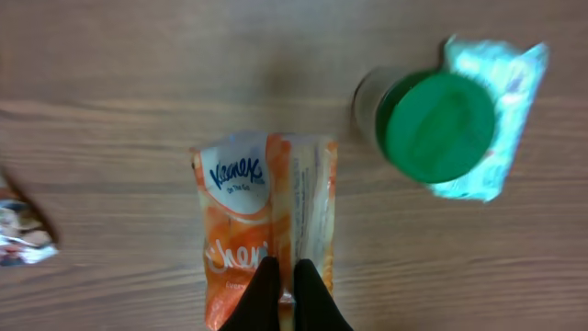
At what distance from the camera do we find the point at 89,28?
8.57 inches

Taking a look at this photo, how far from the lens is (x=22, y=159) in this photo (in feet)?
0.82

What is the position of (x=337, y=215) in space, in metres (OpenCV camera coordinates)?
(0.044, 0.049, 0.282)

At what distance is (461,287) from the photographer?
320 millimetres

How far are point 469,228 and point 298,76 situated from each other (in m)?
0.22

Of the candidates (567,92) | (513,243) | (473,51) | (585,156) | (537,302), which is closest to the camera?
(473,51)

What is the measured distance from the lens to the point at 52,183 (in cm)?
26.0

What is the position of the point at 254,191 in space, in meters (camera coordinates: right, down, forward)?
(-0.013, 0.010, 0.103)

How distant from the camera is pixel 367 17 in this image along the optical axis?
0.729ft

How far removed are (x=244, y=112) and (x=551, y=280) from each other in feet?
1.22

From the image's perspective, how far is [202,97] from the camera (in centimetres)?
23.8

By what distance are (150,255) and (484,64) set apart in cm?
33.4

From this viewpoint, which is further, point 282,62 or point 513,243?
point 513,243

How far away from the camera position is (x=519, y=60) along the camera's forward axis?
0.22 meters

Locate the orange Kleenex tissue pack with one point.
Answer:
(266, 229)

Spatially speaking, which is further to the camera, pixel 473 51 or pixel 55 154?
pixel 55 154

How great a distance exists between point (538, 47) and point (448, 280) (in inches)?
9.21

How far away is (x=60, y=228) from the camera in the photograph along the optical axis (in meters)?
0.28
